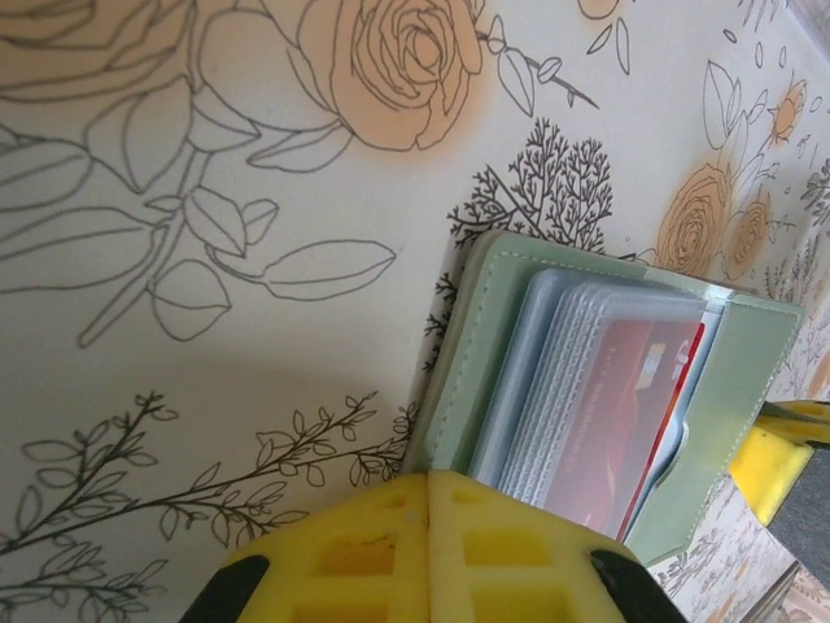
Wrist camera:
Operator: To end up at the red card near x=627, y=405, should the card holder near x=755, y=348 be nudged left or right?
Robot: left
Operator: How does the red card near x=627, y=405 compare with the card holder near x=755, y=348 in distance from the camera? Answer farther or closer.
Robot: closer
